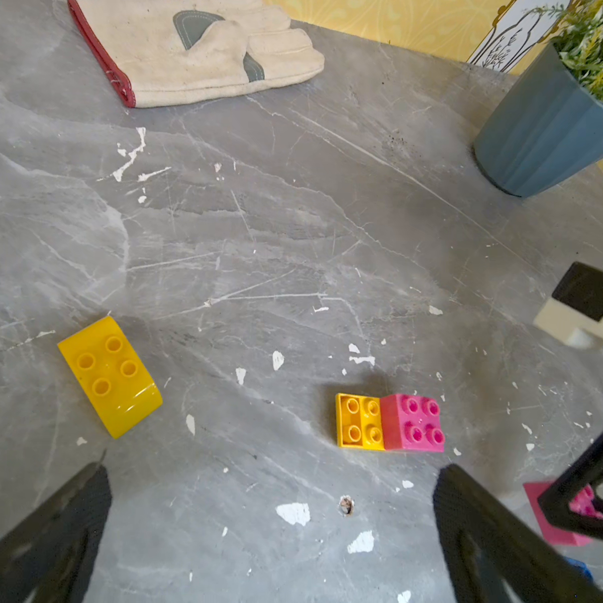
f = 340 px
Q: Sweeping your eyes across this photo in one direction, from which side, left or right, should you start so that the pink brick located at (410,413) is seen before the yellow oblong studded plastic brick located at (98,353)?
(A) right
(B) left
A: A
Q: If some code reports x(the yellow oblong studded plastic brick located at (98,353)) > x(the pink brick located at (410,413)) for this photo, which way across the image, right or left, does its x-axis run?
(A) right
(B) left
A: B
